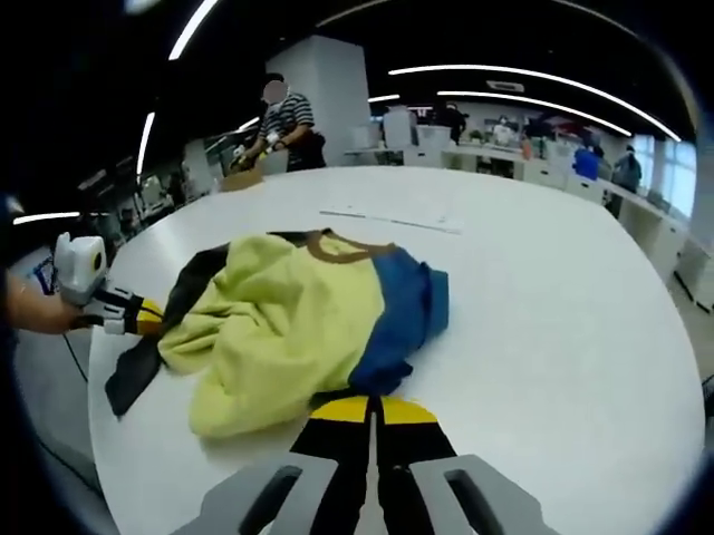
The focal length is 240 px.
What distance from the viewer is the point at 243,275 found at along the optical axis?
222 mm

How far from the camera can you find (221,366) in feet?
0.415

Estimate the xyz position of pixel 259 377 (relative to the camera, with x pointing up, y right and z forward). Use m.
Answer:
(-0.052, -0.064, 0.119)

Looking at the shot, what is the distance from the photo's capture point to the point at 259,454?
11.4cm

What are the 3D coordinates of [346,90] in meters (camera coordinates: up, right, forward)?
(2.524, -0.298, 2.247)

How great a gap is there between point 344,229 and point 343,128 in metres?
2.737

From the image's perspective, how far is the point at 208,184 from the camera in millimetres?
4073

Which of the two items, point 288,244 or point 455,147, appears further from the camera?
point 455,147

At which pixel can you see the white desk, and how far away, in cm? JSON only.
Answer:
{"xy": [536, 289], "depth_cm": 21.7}

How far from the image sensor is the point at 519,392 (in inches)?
5.19

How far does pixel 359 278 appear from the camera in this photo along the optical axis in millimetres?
256

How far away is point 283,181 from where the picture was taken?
998 millimetres

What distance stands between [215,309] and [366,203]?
39.1 cm

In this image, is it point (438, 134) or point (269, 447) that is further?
point (438, 134)

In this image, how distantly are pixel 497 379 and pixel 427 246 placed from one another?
207mm

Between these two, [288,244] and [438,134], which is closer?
[288,244]

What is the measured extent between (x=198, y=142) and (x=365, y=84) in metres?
3.984

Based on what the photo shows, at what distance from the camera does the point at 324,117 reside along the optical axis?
2.141m
